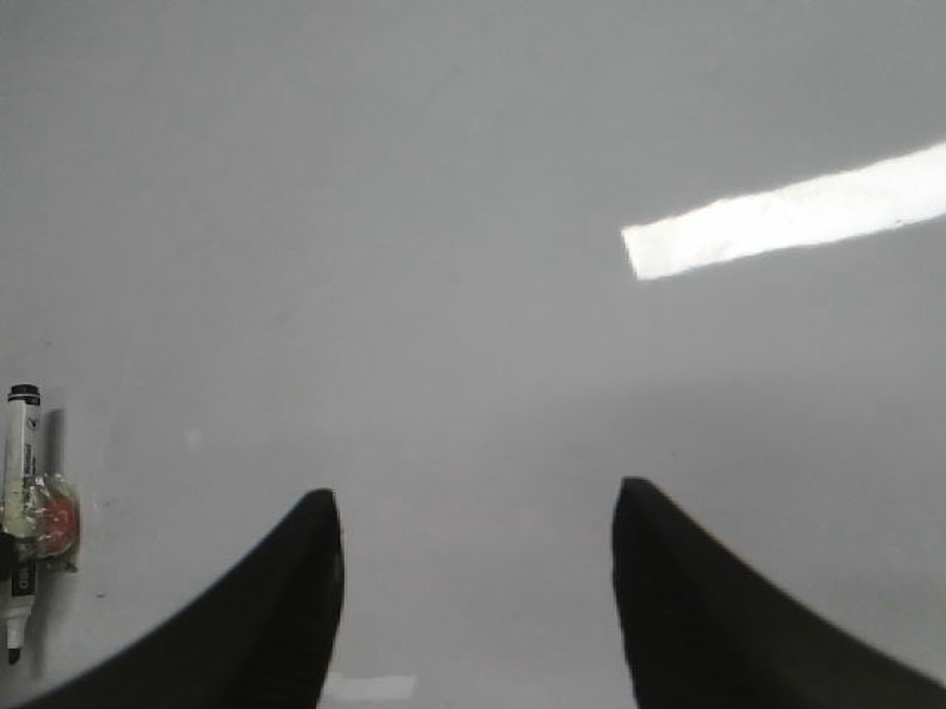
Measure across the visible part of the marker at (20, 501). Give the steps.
Real span ≈ 14.6 cm
Edge pixels: (17, 661), (23, 384)
Apparent span = √((23 − 17)² + (661 − 384)²) = 277 px
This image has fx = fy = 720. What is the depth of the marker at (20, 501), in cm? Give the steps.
Distance from the camera = focal length × real span / apparent span = 720 × 14.6 / 277 = 37.9 cm
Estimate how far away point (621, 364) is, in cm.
28.2
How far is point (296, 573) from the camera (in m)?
0.089
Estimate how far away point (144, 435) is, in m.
0.384
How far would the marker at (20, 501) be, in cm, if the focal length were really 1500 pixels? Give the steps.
Distance from the camera = focal length × real span / apparent span = 1500 × 14.6 / 277 = 79.1 cm
